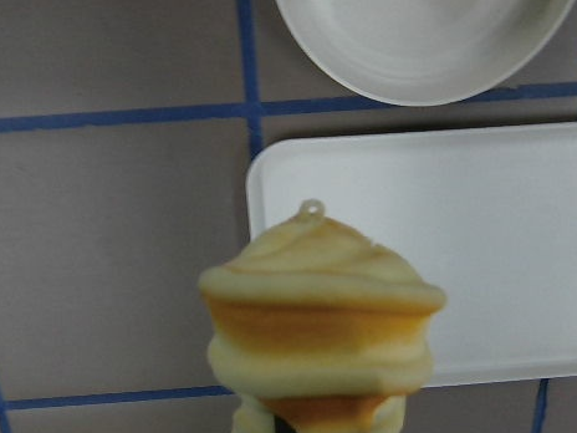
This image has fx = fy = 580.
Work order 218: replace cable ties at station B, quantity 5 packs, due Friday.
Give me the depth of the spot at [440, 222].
Depth: 45.3 cm.

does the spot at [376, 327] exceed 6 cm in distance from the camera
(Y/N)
Y

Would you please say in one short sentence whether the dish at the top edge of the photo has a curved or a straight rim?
The dish has a curved rim.

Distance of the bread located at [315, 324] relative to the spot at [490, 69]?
Somewhere around 31.3 cm.

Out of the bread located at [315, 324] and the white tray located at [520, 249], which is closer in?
The bread is in front.

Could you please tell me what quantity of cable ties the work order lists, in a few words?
5 packs

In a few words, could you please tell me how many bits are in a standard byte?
Eight bits

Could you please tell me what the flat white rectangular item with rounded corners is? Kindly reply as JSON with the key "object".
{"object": "tray"}

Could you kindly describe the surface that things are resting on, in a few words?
Grey-brown surface with blue lines

